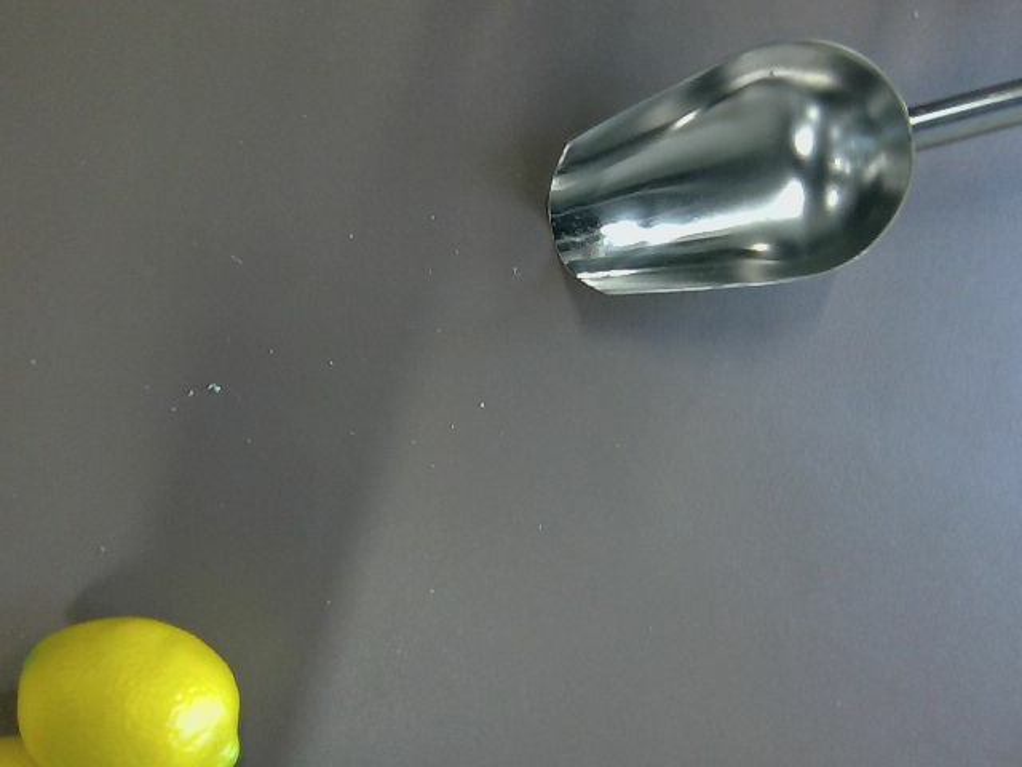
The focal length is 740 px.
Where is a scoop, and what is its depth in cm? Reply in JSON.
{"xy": [736, 168], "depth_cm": 31.1}
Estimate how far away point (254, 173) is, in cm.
32.5
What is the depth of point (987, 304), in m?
0.34
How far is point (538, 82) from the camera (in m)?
0.33
